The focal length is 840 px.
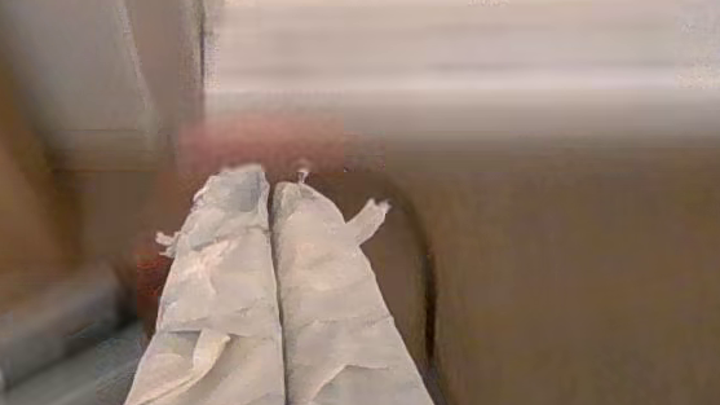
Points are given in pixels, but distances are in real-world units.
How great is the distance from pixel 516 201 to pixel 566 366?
15.5 cm

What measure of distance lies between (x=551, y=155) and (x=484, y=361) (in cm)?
21.2

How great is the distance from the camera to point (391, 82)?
775 millimetres

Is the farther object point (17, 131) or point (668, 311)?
point (668, 311)

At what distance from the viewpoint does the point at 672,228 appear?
812mm

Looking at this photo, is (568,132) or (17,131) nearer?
(17,131)

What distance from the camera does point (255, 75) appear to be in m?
0.766

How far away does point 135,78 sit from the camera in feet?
2.231

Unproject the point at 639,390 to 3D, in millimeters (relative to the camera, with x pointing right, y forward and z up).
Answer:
(220, 740, -153)

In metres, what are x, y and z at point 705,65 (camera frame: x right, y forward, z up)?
(0.288, 0.807, 0.117)

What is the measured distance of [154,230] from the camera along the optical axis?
753mm

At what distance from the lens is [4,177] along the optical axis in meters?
0.571

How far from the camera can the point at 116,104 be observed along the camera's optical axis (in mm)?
706

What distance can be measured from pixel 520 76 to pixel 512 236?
14.0cm

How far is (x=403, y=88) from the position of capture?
2.539 ft

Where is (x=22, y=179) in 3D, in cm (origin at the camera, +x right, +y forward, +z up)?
(-24.2, 57.5, 1.8)

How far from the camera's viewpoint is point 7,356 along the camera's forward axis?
643mm

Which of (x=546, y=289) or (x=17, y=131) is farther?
(x=546, y=289)

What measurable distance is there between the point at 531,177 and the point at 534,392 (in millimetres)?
200

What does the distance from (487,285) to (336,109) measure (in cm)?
20.2

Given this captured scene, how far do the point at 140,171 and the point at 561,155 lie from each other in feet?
1.281
